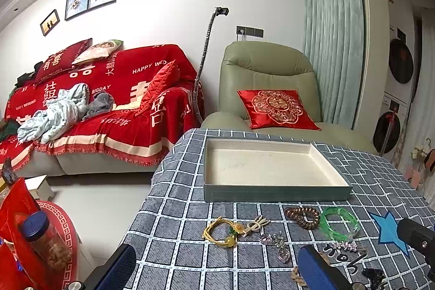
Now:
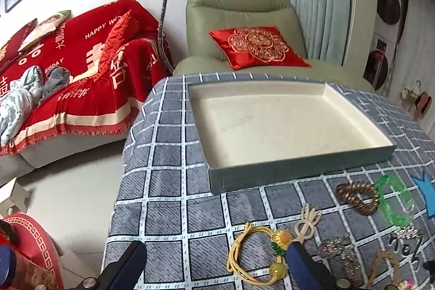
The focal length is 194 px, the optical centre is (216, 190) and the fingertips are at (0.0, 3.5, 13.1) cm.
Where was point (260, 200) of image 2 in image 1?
[232, 209]
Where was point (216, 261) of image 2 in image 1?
[197, 233]
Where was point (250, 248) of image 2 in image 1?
[218, 230]
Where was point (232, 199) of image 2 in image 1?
[216, 206]
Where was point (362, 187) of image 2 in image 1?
[307, 211]
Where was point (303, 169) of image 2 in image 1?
[266, 196]
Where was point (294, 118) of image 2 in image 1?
[276, 167]
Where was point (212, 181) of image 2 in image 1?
[205, 193]
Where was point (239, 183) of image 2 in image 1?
[222, 198]
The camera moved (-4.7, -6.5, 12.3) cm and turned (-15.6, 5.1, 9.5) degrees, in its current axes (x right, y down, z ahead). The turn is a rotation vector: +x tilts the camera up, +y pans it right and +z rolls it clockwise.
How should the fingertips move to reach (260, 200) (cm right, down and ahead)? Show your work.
Match in image 1: (232, 209)
Lens distortion: small
Without the rotation = (232, 209) rotated by (15.6, -5.1, -9.5) degrees = (213, 155)
Shift in x = 213 - 260 = -47 px
Pixels from centre = 213 - 216 = -3 px
Depth = (focal length × move right - pixels from centre × move ahead) / shift = (194 × (-4.7) - (-3) × 12.3) / (-47) = (-911.8 - (-36.9)) / (-47) = -874.9 / (-47) = 18.6 cm
Right of the camera ≈ 4.4 cm
Down from the camera ≈ 1.1 cm
From the fingertips = (right, down, depth) - fingertips = (4.4, 1.1, 18.6) - (0.0, 3.5, 13.1) = (4.4, -2.4, 5.5) cm
Between the fingers? no
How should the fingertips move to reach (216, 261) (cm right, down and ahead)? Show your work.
Match in image 1: (197, 233)
Lens distortion: small
Without the rotation = (197, 233) rotated by (15.6, -5.1, -9.5) degrees = (183, 184)
Shift in y = 184 - 261 = -77 px
Pixels from centre = 184 - 190 = -6 px
Depth = (focal length × move down - pixels from centre × move ahead) / shift = (194 × (-6.5) - (-6) × 12.3) / (-77) = (-1261 - (-73.8)) / (-77) = -1187.2 / (-77) = 15.4 cm
Right of the camera ≈ 0.0 cm
Down from the camera ≈ 6.0 cm
From the fingertips = (right, down, depth) - fingertips = (0.0, 6.0, 15.4) - (0.0, 3.5, 13.1) = (0.0, 2.5, 2.3) cm
Between the fingers? no
